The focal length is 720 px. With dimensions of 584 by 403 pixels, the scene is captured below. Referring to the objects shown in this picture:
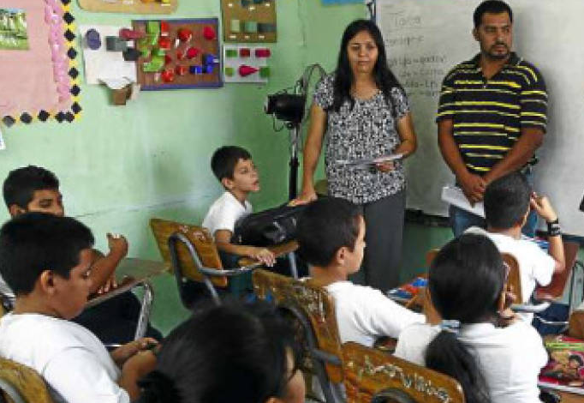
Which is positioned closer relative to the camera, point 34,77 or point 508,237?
point 508,237

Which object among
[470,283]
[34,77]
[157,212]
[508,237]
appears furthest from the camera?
[157,212]

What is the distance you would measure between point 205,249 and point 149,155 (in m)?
1.11

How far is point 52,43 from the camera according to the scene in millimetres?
3433

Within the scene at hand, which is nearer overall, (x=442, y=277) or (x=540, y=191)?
(x=442, y=277)

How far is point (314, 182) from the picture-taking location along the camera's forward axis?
14.7ft

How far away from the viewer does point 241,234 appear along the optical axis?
3.33 metres

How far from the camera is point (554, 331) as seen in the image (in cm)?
273

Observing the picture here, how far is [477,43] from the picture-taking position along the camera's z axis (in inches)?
151

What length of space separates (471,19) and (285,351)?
3136 mm

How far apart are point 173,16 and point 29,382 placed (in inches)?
105

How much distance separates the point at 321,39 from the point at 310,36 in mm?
90

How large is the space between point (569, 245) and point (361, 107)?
48.5 inches

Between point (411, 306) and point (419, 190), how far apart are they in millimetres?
1994

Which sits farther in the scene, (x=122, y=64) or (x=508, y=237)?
(x=122, y=64)

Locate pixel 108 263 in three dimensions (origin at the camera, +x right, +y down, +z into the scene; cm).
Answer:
(-69, 23, 274)

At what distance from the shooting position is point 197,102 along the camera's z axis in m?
4.10

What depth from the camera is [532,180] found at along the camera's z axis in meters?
3.65

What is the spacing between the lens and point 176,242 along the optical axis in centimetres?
308

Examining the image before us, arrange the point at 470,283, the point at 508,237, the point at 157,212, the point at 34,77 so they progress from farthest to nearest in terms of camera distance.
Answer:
1. the point at 157,212
2. the point at 34,77
3. the point at 508,237
4. the point at 470,283

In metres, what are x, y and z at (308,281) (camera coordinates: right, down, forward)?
(0.05, 0.25, 2.25)

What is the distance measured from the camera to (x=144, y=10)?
12.4 feet

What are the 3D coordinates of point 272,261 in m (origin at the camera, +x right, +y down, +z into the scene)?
(-0.08, 0.26, 3.06)
